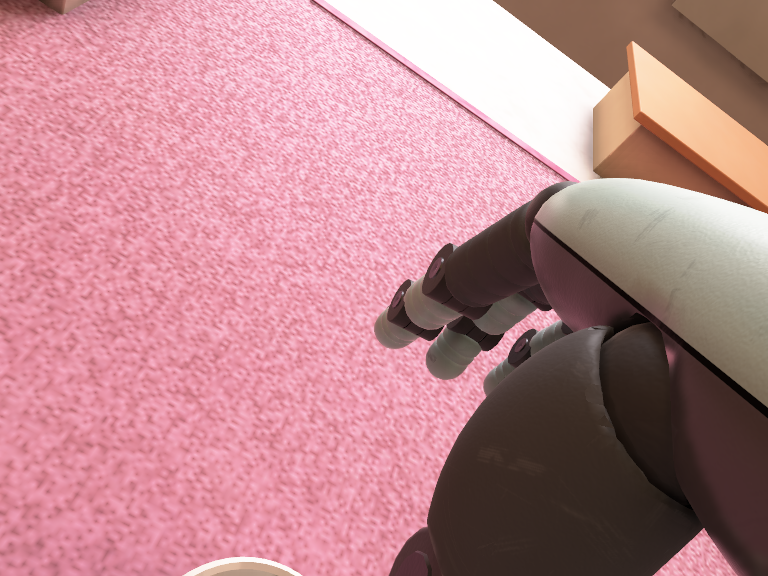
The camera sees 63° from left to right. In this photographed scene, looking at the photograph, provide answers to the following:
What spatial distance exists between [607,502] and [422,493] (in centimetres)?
32.0

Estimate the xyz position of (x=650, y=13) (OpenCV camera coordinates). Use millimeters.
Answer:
(915, -943, 2170)

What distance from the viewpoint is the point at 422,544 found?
0.098m

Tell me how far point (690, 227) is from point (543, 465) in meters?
0.036

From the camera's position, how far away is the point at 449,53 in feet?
2.548

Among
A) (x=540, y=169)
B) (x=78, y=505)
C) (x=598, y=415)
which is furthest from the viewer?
(x=540, y=169)

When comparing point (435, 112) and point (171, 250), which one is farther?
point (435, 112)

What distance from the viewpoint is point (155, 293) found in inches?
14.26

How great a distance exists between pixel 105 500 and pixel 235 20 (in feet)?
1.431

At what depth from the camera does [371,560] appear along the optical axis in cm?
33.6

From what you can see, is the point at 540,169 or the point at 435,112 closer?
the point at 435,112

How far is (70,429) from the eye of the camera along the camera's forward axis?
29.7 cm

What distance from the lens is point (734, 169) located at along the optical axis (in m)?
0.763

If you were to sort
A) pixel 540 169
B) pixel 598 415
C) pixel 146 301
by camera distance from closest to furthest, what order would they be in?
pixel 598 415
pixel 146 301
pixel 540 169

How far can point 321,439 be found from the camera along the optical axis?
363 millimetres

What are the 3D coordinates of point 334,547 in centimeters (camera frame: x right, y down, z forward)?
(-2.6, 13.5, 32.9)

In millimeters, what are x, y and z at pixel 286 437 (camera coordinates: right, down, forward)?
(-54, 83, 352)

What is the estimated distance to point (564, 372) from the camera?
0.253 ft

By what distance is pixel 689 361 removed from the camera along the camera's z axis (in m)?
0.066

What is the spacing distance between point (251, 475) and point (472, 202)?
352 millimetres

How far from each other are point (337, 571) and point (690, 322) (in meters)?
0.296

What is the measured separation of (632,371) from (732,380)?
14mm
